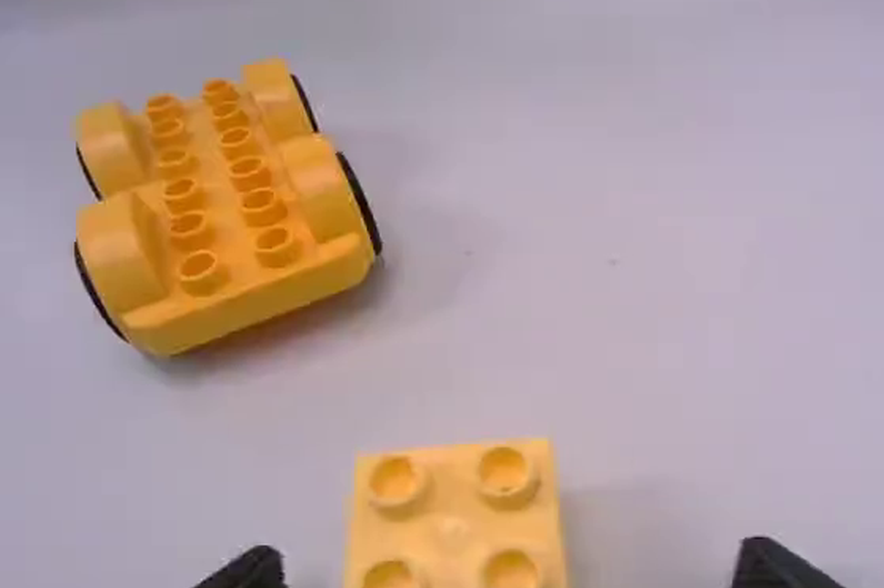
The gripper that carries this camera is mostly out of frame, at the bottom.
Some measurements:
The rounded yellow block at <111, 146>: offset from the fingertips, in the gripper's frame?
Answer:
10.0cm left; 5.2cm up; 8.9cm forward.
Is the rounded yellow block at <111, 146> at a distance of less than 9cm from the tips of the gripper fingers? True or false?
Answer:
False.
